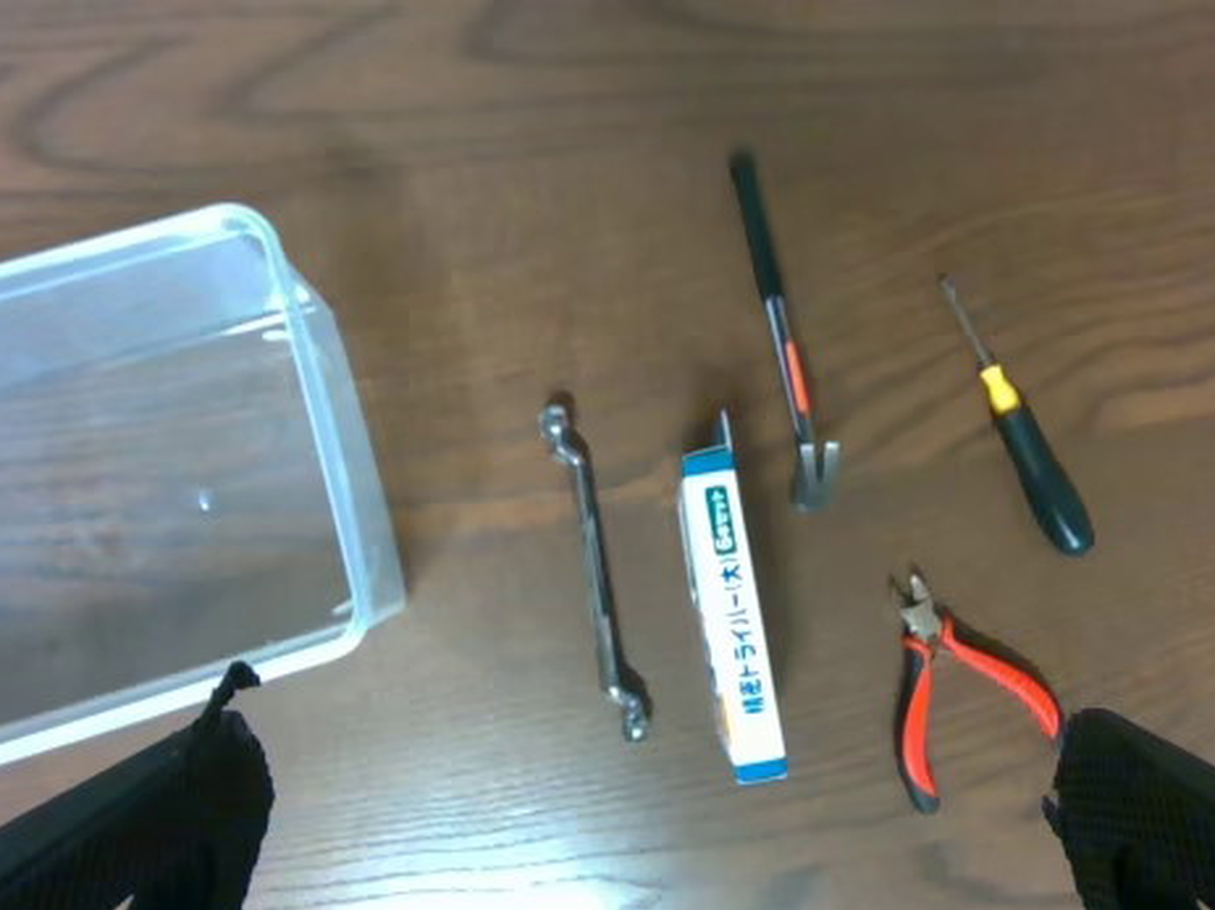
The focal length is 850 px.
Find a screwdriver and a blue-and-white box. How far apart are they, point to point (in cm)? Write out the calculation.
Screwdriver: at (1056, 499), depth ≈ 40.4 cm
Blue-and-white box: at (709, 499), depth ≈ 34.5 cm
Gap across the image ≈ 16.9 cm
Depth gap = 40.4 - 34.5 = 5.9 cm
Straight-line distance = √(gap across the image² + depth gap²) = √(16.9² + 5.9²) = 17.9 cm
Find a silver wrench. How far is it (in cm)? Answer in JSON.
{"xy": [552, 420], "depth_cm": 42.0}
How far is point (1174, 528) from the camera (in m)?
0.42
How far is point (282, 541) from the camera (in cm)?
41.8
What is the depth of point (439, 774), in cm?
40.7
